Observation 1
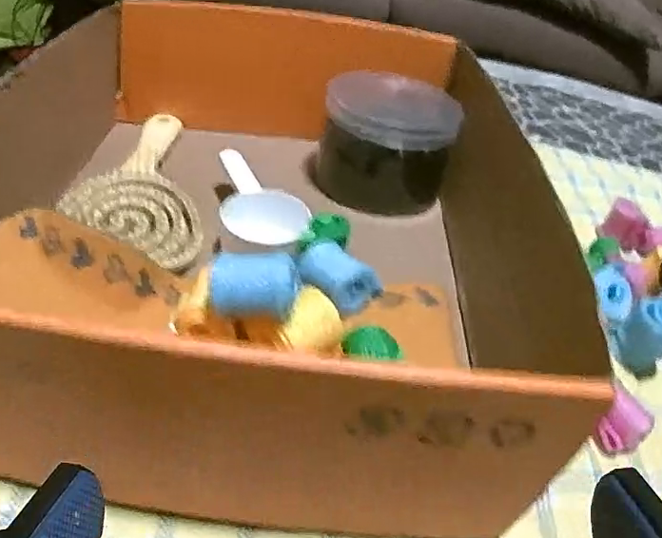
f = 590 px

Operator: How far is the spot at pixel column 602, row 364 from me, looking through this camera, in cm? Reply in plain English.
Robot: Close to 15.5 centimeters.
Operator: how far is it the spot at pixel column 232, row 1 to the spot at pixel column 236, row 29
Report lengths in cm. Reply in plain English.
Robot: Looks like 72.2 centimeters.
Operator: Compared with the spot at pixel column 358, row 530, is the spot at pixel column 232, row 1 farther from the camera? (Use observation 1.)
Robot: yes
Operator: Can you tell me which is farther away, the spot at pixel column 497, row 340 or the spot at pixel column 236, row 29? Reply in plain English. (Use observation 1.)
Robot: Looks like the spot at pixel column 236, row 29.
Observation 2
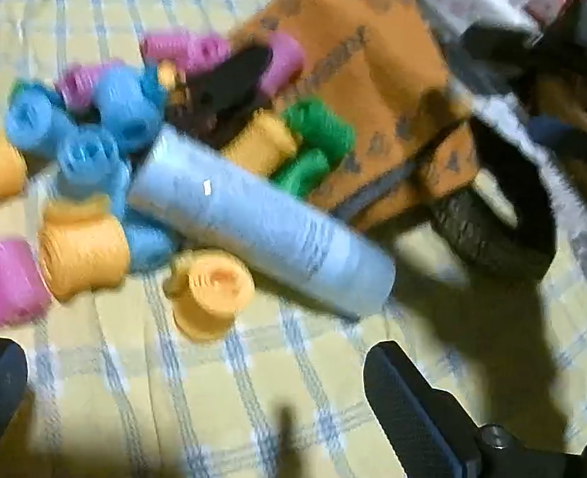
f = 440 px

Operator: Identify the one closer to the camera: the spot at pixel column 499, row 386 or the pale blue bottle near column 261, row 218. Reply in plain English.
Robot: Pretty sure it's the pale blue bottle near column 261, row 218.
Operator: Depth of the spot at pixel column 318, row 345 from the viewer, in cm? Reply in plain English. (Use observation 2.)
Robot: It's roughly 19.9 centimeters from the lens.
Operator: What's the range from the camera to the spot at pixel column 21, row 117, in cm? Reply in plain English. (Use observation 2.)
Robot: Looks like 16.2 centimeters.
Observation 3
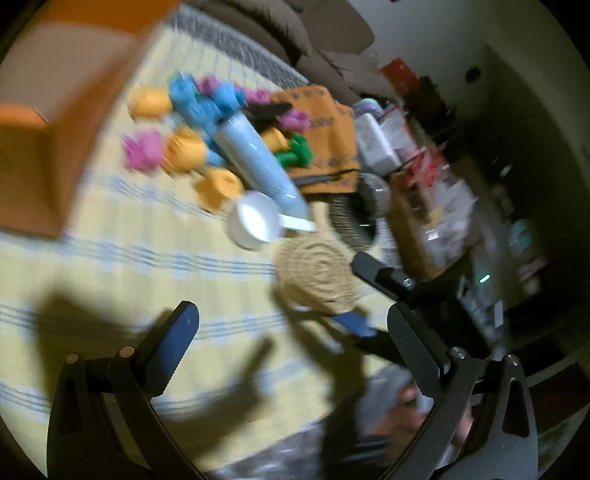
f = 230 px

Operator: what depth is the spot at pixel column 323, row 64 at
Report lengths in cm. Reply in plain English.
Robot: Its depth is about 110.3 centimeters.
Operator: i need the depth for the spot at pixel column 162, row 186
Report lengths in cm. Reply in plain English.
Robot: That's 14.5 centimeters.
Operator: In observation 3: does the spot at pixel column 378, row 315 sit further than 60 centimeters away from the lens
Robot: no
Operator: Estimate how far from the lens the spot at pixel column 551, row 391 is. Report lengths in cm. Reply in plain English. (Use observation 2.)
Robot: Its depth is about 24.9 centimeters.
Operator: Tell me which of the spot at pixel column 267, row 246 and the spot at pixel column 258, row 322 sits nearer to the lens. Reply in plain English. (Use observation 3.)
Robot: The spot at pixel column 258, row 322, I think.
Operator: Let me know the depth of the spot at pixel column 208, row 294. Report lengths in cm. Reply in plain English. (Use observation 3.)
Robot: It's about 14.5 centimeters away.
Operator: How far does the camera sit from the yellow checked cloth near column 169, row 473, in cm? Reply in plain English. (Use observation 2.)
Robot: Looks like 14.0 centimeters.
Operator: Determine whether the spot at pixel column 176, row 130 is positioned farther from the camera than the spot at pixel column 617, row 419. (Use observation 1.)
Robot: yes
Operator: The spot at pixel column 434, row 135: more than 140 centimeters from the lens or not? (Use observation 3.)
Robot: yes
